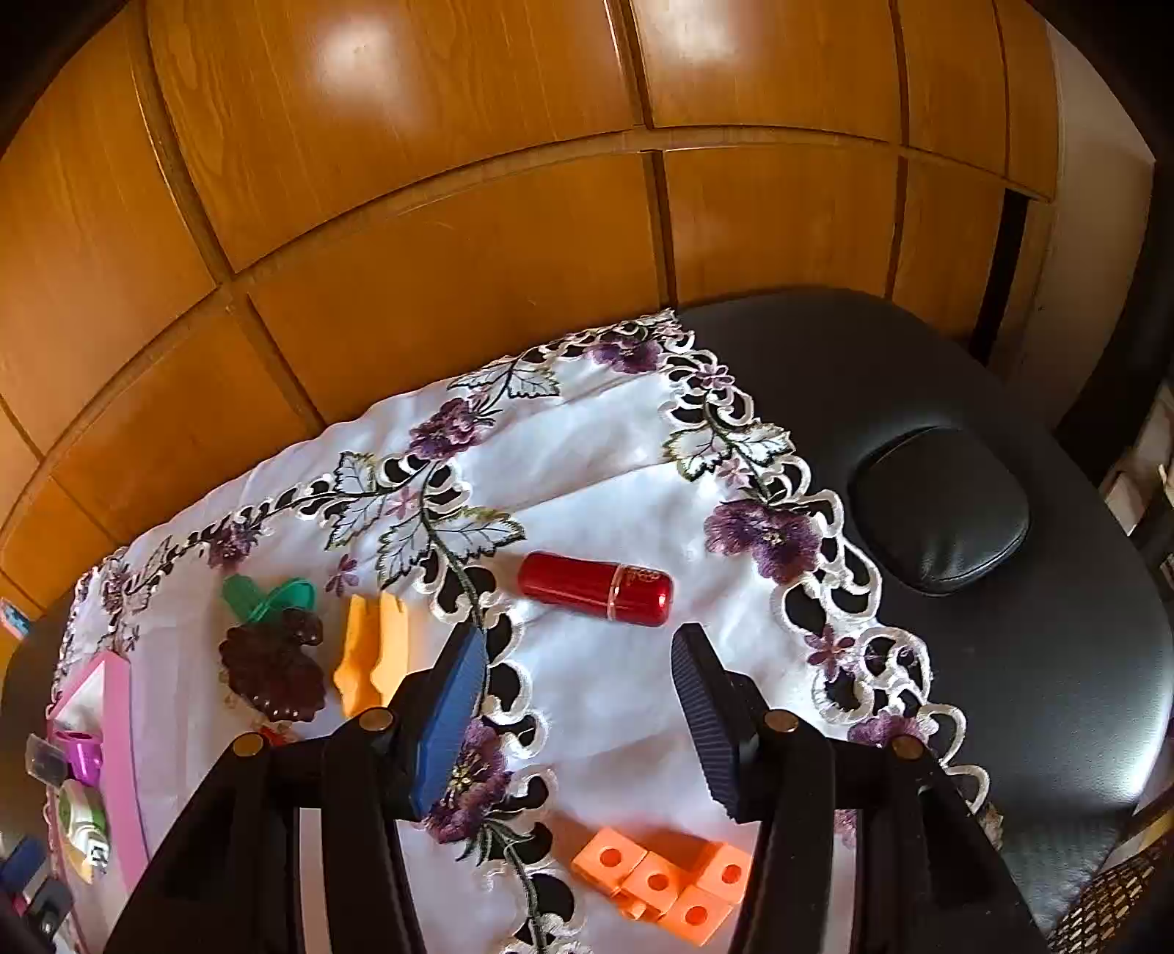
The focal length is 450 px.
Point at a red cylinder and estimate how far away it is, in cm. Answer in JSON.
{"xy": [594, 587], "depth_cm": 19.8}
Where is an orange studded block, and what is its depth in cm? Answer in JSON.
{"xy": [665, 881], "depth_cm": 11.7}
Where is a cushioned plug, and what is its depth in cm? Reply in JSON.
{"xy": [942, 505], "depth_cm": 20.9}
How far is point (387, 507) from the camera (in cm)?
28.2
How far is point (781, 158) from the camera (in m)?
0.325
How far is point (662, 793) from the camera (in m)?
0.153
